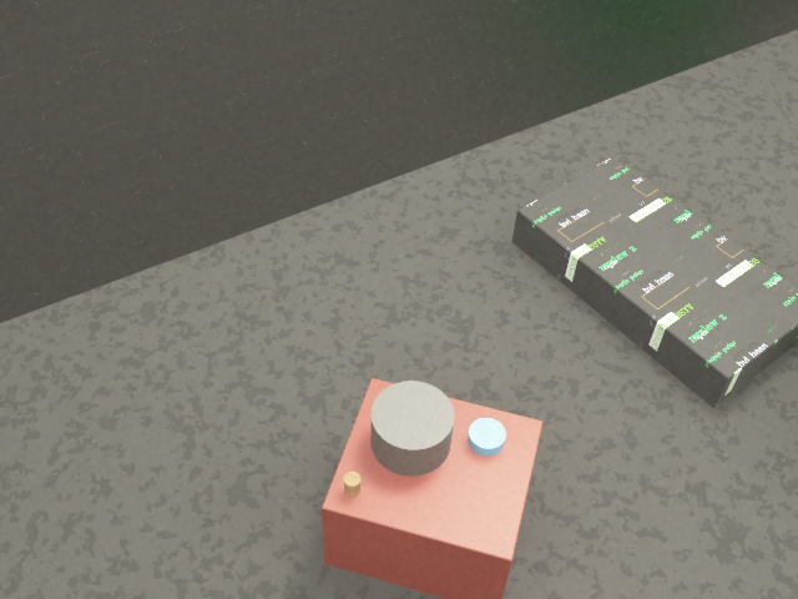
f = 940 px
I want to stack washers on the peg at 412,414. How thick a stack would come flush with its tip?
24 millimeters
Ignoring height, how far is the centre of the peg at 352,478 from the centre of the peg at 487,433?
73 millimeters
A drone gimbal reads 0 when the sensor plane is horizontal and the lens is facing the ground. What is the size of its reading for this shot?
42°
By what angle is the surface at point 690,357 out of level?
89°
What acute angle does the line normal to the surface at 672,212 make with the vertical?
0°
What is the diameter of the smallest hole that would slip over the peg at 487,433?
18 millimeters
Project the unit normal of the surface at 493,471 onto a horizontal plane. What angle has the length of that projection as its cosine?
90°
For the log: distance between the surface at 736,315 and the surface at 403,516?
259 millimeters
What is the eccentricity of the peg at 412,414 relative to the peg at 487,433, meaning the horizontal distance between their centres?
38 millimeters
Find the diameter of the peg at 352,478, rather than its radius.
8 millimeters
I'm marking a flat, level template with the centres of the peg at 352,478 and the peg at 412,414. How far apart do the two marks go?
40 millimeters
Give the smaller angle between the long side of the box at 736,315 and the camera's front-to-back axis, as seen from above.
41°
